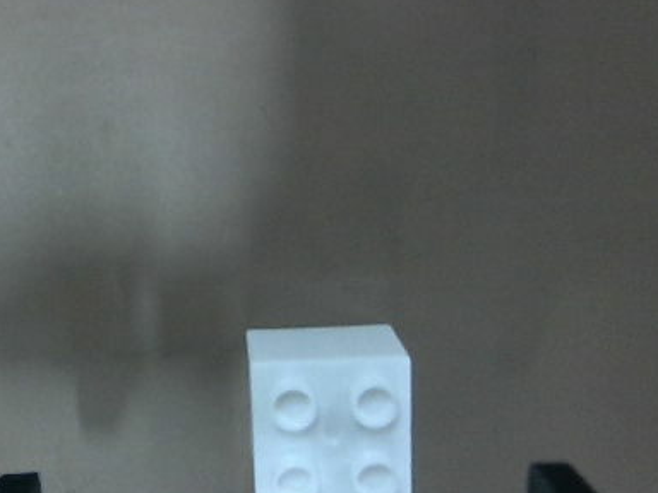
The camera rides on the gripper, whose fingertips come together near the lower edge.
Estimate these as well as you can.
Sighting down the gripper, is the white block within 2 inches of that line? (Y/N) Y
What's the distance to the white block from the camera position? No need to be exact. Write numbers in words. Six inches
